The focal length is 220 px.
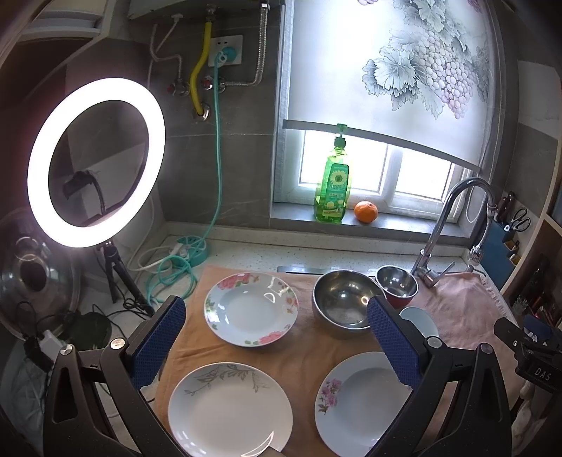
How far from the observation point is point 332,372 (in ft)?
0.93

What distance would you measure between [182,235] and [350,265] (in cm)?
53.3

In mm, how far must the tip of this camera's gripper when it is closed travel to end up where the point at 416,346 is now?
88

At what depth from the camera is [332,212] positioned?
0.60 metres

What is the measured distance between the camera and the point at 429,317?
0.33 m

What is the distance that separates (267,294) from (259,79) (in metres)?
0.46

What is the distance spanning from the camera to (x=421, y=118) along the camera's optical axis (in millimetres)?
484

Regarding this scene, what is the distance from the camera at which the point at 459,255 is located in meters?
0.64

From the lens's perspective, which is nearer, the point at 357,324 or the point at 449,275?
the point at 357,324

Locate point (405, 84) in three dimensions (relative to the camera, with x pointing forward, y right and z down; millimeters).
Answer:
(435, 376, -436)

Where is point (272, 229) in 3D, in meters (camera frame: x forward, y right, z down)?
(0.649, -0.014, -0.013)

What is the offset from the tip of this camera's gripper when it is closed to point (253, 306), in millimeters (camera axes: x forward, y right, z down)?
(287, -47, 112)

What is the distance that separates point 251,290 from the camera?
1.489 feet

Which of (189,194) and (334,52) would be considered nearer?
(334,52)

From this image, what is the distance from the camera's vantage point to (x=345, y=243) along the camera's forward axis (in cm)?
64.5

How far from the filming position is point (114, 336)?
33.5cm

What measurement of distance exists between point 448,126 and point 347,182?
432 millimetres

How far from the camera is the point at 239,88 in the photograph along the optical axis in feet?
1.43

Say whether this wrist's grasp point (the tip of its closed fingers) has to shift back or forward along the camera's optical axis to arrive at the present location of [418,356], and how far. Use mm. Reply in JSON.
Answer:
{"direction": "back", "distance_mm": 74}

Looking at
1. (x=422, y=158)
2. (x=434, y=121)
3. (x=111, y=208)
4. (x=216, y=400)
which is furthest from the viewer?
(x=422, y=158)

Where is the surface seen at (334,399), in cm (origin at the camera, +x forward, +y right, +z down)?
(25.2, 8.8, 25.2)

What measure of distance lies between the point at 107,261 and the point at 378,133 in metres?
0.74

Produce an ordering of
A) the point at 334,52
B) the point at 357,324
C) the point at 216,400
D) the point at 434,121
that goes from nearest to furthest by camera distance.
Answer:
the point at 216,400, the point at 357,324, the point at 334,52, the point at 434,121

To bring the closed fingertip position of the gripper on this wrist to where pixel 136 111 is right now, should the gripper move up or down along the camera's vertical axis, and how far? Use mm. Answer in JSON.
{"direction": "up", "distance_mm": 218}

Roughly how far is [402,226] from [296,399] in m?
0.61

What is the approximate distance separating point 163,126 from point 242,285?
0.35 m
